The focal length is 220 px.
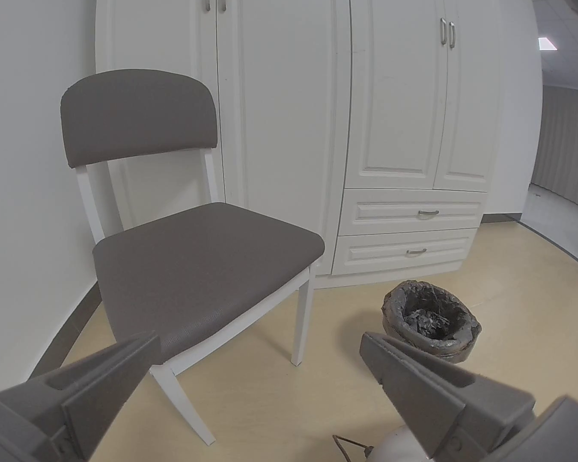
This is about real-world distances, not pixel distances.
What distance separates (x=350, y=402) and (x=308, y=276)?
40.7 cm

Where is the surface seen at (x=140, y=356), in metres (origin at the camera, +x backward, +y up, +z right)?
(-0.068, -0.050, -0.057)

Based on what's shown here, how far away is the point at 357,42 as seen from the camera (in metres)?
0.54

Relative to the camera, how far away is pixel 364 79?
0.60 metres

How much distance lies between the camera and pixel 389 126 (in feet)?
2.23

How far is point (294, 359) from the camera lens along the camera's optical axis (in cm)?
61.2

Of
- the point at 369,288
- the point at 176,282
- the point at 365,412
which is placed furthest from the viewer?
the point at 369,288

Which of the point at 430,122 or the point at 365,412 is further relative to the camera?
the point at 430,122

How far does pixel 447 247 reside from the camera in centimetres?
97.3

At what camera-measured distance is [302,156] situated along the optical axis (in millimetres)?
680

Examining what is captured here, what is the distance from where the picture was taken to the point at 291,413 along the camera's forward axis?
486 mm

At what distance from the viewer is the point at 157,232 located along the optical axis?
433mm

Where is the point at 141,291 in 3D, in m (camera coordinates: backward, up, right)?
(-0.264, -0.087, -0.206)

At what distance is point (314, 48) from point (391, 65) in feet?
0.85

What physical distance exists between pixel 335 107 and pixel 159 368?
0.75m

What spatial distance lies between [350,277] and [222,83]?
875 millimetres

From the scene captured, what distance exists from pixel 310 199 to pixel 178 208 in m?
0.45

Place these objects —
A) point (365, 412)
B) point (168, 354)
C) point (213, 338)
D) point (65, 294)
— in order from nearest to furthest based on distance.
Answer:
point (168, 354)
point (213, 338)
point (365, 412)
point (65, 294)

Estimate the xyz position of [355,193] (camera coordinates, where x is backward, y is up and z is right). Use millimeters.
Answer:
(-765, 131, 233)

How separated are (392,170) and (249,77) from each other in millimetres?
569

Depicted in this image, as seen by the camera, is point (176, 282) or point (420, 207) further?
point (420, 207)

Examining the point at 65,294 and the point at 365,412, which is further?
the point at 65,294

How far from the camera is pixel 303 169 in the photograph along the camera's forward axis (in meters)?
0.70
